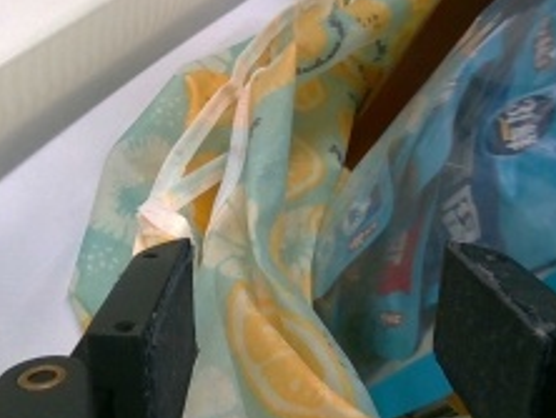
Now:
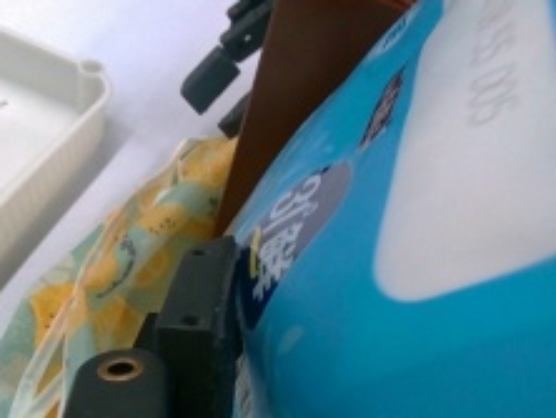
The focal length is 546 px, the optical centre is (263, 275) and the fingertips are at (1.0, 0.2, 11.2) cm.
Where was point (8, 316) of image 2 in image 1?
[149, 96]
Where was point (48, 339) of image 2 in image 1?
[206, 120]
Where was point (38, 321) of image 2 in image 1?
[194, 100]
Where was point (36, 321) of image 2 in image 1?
[191, 100]
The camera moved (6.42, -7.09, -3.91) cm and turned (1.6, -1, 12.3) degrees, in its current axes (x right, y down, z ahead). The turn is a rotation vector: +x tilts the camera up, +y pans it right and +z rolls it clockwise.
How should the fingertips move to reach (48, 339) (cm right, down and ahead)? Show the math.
In image 1: (206, 120)
Lens distortion: small
Without the rotation = (206, 120) rotated by (-1.6, 1, -12.3) degrees = (186, 151)
Disparity in y = 151 - 339 = -188 px
Pixels from centre = 151 - 275 = -124 px
Depth = (focal length · move down - pixels from centre · move ahead) / disparity = (546 · (-7.09) - (-124) · (-3.91)) / (-188) = (-3871.14 - 484.84) / (-188) = -4355.98 / (-188) = 23.2 cm
Right of the camera = (x - centre x) · depth / focal length = (48 - 263) · 23.2 / 546 = -9.1 cm
Down from the camera = (y - centre y) · depth / focal length = (339 - 275) · 23.2 / 546 = 2.7 cm
From the fingertips = (right, down, depth) - fingertips = (-9.1, 2.7, 23.2) - (1.0, 0.2, 11.2) = (-10.1, 2.5, 12.0) cm
Is that point where the fingertips would close? no
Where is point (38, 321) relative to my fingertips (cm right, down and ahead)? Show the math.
In image 1: (194, 100)
Lens distortion: small
Without the rotation = (194, 100) rotated by (-1.6, 1, -12.3) degrees = (170, 134)
Disparity in y = 134 - 321 = -187 px
Pixels from centre = 134 - 275 = -141 px
Depth = (focal length · move down - pixels from centre · move ahead) / disparity = (546 · (-7.09) - (-141) · (-3.91)) / (-187) = (-3871.14 - 551.31) / (-187) = -4422.45 / (-187) = 23.6 cm
Right of the camera = (x - centre x) · depth / focal length = (38 - 263) · 23.6 / 546 = -9.7 cm
Down from the camera = (y - centre y) · depth / focal length = (321 - 275) · 23.6 / 546 = 2.0 cm
From the fingertips = (right, down, depth) - fingertips = (-9.7, 2.0, 23.6) - (1.0, 0.2, 11.2) = (-10.7, 1.8, 12.4) cm
Is that point where the fingertips would close? no
